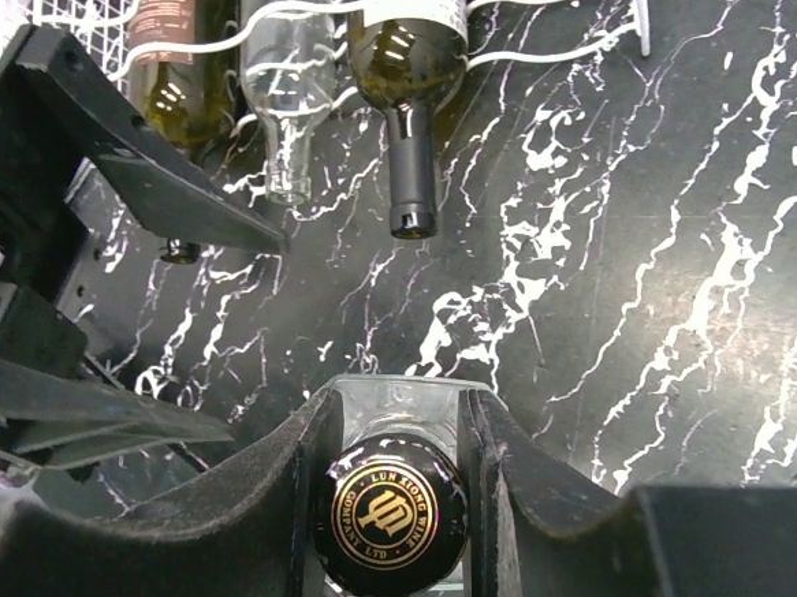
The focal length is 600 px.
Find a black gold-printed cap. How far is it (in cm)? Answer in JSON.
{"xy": [390, 514], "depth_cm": 10.6}
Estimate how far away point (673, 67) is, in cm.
34.8
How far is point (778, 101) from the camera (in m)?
0.325
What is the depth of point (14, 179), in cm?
21.3
